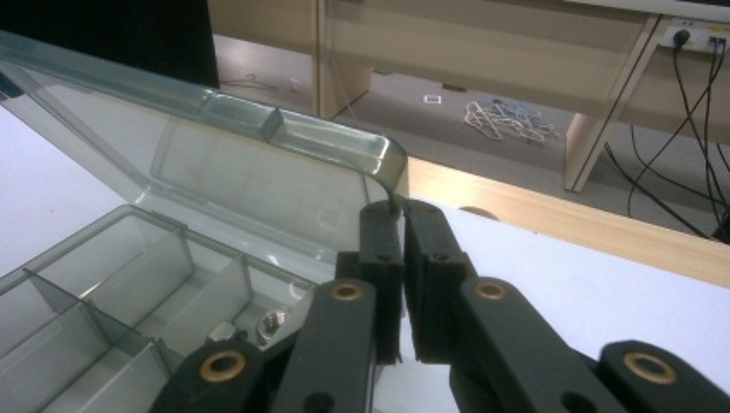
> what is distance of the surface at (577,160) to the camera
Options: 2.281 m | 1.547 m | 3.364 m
1.547 m
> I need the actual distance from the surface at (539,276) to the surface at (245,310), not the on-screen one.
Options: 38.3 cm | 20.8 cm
20.8 cm
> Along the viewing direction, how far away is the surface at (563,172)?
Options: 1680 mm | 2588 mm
1680 mm
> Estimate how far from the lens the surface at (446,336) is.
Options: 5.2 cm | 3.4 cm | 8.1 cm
8.1 cm
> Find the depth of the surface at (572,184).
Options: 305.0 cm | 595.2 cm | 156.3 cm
156.3 cm
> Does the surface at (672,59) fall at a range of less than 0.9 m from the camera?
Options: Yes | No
No
